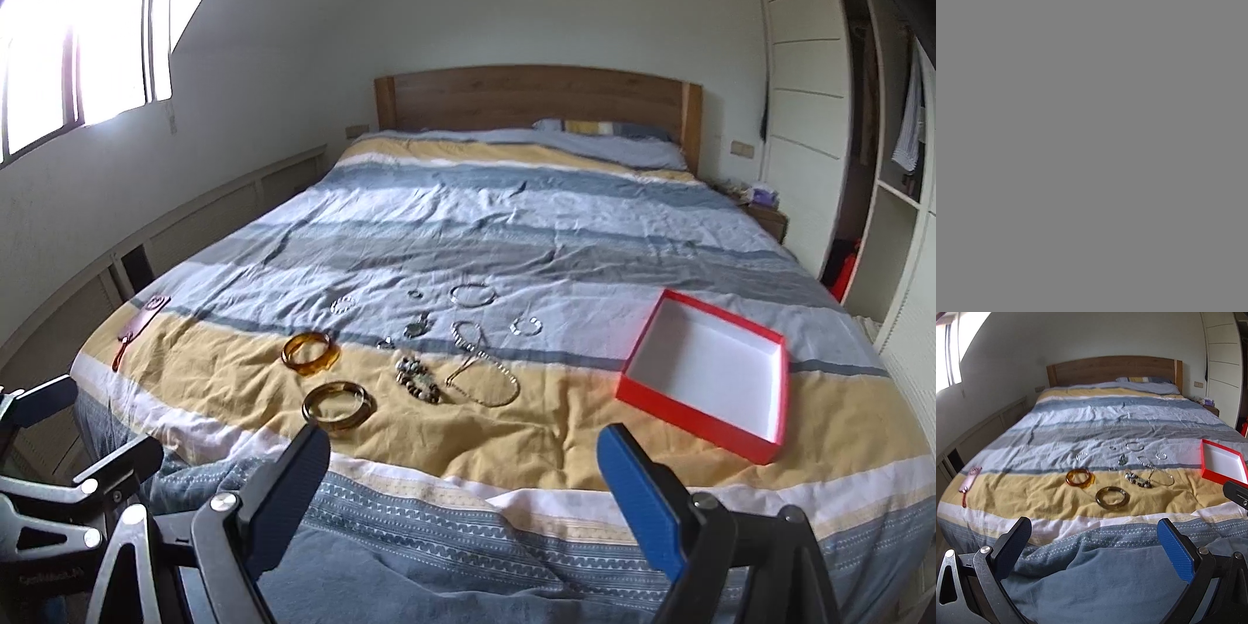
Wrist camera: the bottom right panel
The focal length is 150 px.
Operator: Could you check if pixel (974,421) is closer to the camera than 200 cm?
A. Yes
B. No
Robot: A
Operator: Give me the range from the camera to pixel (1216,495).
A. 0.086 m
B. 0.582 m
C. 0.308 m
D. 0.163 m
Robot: C
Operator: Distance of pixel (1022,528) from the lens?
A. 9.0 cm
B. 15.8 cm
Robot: A
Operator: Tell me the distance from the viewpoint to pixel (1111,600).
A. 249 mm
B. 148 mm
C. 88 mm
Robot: B
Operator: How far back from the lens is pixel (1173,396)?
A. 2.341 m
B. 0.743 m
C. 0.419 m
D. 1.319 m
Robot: D
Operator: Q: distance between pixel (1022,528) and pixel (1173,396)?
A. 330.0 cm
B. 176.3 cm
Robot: B
